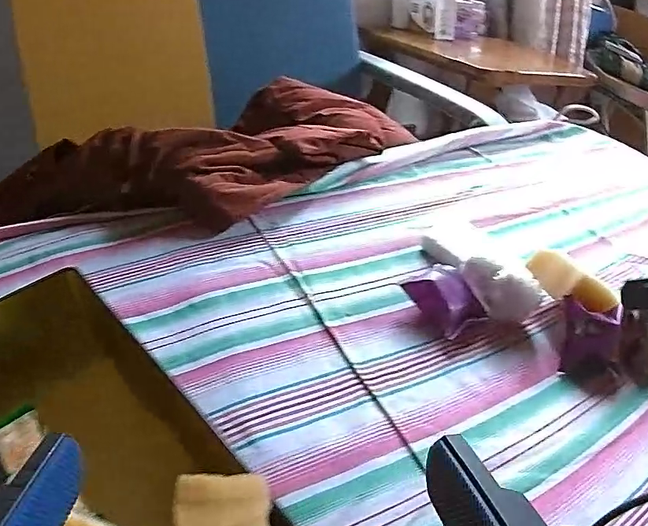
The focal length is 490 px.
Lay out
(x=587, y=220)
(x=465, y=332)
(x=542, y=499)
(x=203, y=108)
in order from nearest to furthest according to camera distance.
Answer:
(x=542, y=499) → (x=465, y=332) → (x=587, y=220) → (x=203, y=108)

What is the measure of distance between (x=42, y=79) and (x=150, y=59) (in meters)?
0.225

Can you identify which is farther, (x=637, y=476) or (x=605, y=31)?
(x=605, y=31)

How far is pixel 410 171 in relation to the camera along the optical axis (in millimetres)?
578

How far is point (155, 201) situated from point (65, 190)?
116mm

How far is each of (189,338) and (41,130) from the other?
75.2 centimetres

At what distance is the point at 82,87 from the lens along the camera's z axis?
83.5 centimetres

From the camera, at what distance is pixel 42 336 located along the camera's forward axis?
31.2 centimetres

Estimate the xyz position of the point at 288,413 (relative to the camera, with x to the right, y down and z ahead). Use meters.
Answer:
(-0.020, 0.092, 0.285)

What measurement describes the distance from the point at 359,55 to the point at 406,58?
24.6 centimetres

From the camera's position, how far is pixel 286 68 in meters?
1.017

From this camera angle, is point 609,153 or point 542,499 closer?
point 542,499

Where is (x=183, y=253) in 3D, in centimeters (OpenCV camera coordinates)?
(-12.4, -0.9, 41.6)

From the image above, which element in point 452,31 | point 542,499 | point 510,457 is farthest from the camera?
point 452,31

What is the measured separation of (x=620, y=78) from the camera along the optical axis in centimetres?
150.7

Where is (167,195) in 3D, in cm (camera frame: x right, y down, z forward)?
(-15.1, -6.7, 45.2)

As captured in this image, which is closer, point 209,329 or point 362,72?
point 209,329

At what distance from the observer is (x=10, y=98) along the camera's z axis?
2.540 ft

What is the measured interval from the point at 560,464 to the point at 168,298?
30.9 centimetres

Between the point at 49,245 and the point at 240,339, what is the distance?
0.241 metres

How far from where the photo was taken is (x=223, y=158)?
467mm

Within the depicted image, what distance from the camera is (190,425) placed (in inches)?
9.38

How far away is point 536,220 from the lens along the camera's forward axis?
0.510m
